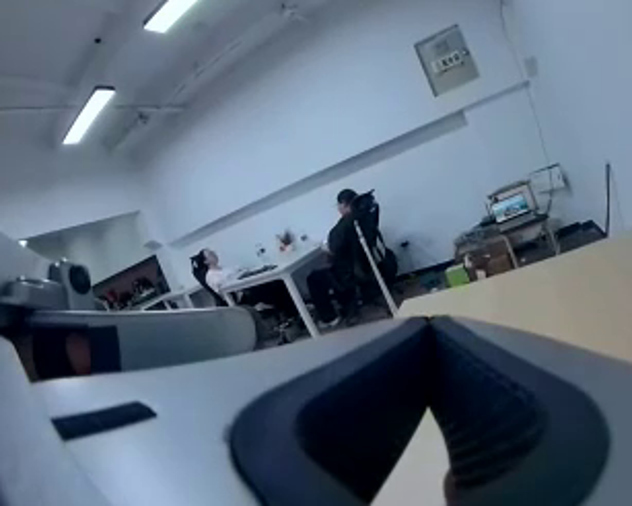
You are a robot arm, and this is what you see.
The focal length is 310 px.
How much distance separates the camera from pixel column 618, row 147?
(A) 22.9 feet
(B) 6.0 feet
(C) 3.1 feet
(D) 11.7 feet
(C) 3.1 feet
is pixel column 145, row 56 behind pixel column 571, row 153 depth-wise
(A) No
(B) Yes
(B) Yes
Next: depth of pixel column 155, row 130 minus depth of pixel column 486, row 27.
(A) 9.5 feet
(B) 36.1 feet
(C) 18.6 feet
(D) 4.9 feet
(A) 9.5 feet
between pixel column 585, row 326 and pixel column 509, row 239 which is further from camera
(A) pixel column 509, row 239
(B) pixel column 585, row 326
(A) pixel column 509, row 239
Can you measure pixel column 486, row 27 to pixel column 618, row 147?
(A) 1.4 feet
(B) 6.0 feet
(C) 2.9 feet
(B) 6.0 feet
